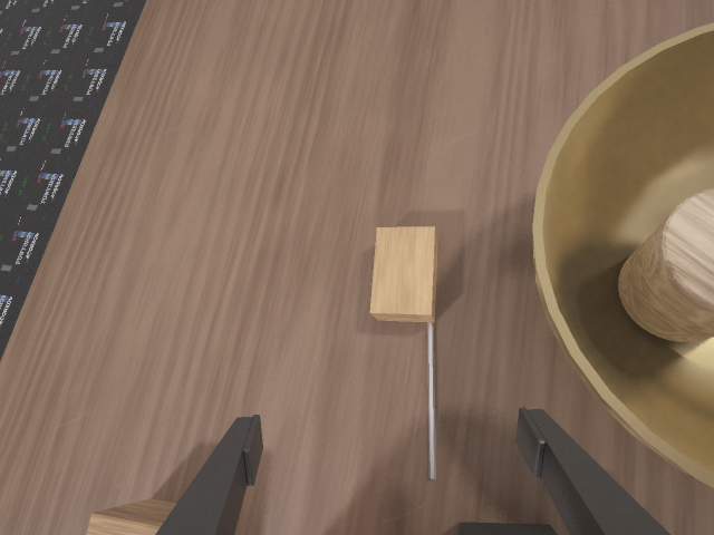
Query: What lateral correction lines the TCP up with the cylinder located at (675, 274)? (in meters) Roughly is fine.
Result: Something like 0.09 m right.
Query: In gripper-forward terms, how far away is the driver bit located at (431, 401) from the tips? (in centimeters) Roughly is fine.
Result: Approximately 7 cm.
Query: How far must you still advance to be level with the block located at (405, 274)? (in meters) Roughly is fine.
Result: 0.09 m more.
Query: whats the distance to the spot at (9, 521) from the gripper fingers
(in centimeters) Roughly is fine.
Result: 24 cm from the fingertips.
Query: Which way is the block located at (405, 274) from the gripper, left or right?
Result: Right, no doubt.
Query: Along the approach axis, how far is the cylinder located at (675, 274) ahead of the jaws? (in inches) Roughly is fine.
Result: It's 1 in.
